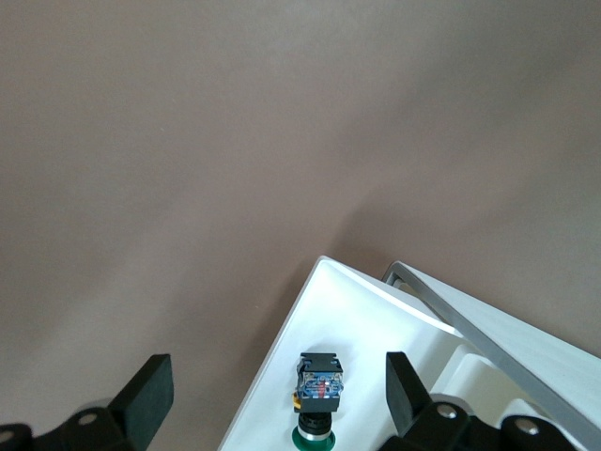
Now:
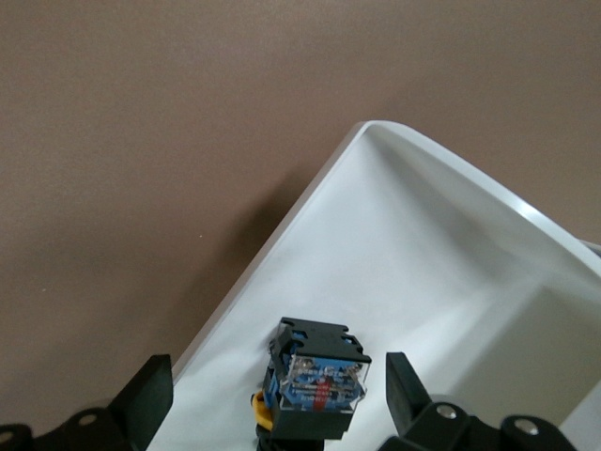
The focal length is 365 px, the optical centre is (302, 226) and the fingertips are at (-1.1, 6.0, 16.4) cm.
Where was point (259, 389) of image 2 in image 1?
[295, 391]
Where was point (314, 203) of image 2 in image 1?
[305, 298]
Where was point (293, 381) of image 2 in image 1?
[306, 384]
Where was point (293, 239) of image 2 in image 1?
[299, 316]
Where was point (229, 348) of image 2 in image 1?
[276, 372]
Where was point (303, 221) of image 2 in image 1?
[302, 307]
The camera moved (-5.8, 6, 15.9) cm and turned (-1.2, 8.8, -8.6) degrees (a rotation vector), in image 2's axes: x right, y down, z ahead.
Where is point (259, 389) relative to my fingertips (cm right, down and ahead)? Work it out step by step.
Match in image 1: (295, 391)
Lens distortion: small
With the camera's turn undone = (295, 391) rotated by (1.2, -8.8, 8.6) degrees = (214, 378)
Shift in x = 214 − 259 = -45 px
Pixels from centre = 214 − 302 = -88 px
Depth = (focal length × move right − pixels from centre × move ahead) ÷ shift = (365 × (-5.8) − (-88) × 15.9) ÷ (-45) = (-2117 − (-1399.2)) ÷ (-45) = -717.8 ÷ (-45) = 16.0 cm
Right of the camera = (x − centre x) × depth ÷ focal length = (259 − 302) × 16.0 ÷ 365 = -1.9 cm
Down from the camera = (y − centre y) × depth ÷ focal length = (389 − 226) × 16.0 ÷ 365 = 7.1 cm
From the fingertips = (right, down, depth) − fingertips = (-1.9, 7.1, 16.0) − (-1.1, 6.0, 16.4) = (-0.8, 1.1, -0.4) cm
Between the fingers? maybe
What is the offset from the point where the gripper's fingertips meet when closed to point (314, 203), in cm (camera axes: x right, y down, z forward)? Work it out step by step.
Match in image 1: (305, 298)
Lens distortion: small
With the camera's turn undone = (305, 298) rotated by (1.2, -8.8, 8.6) degrees = (238, 286)
Shift in y = 286 − 203 = 83 px
Pixels from centre = 286 − 226 = 60 px
Depth = (focal length × move down − pixels from centre × move ahead) ÷ shift = (365 × 6 − 60 × 15.9) ÷ 83 = (2190 − 954) ÷ 83 = 1236 ÷ 83 = 14.9 cm
Right of the camera = (x − centre x) × depth ÷ focal length = (314 − 302) × 14.9 ÷ 365 = 0.5 cm
Down from the camera = (y − centre y) × depth ÷ focal length = (203 − 226) × 14.9 ÷ 365 = -0.9 cm
From the fingertips = (right, down, depth) − fingertips = (0.5, -0.9, 14.9) − (-1.1, 6.0, 16.4) = (1.6, -6.9, -1.5) cm
Between the fingers? no
